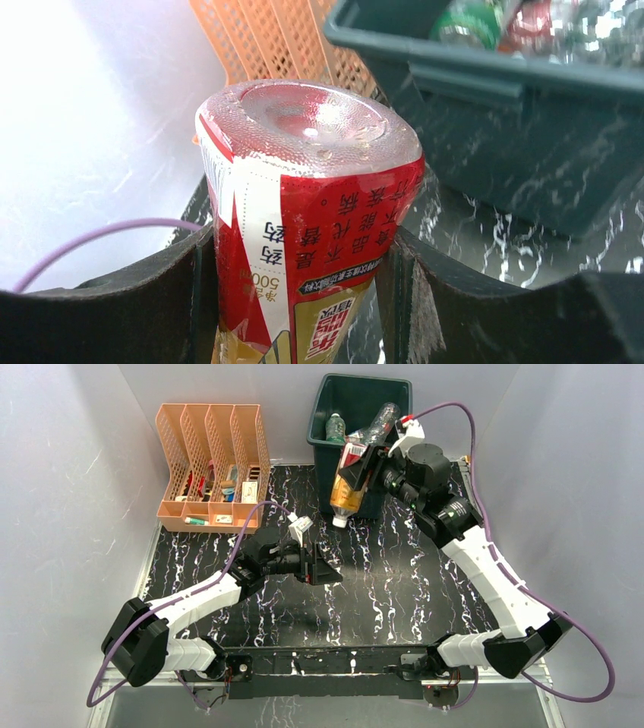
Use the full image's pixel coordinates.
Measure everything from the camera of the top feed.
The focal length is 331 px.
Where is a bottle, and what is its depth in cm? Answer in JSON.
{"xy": [303, 219], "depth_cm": 8.5}
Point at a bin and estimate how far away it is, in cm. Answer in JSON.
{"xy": [486, 76], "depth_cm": 19.9}
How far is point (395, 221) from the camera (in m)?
0.105
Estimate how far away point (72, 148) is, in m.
0.635
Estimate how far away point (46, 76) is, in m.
0.583
